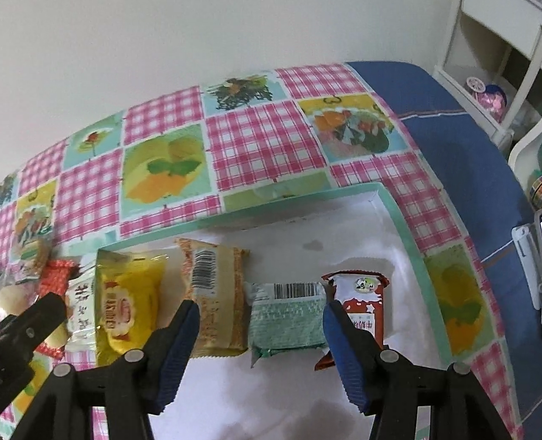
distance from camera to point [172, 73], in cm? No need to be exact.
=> 34cm
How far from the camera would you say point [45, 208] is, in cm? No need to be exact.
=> 29cm
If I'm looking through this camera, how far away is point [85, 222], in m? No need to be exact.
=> 0.27m
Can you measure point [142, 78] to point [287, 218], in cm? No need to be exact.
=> 32cm
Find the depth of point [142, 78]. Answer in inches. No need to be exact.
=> 13in
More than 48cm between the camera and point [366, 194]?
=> no
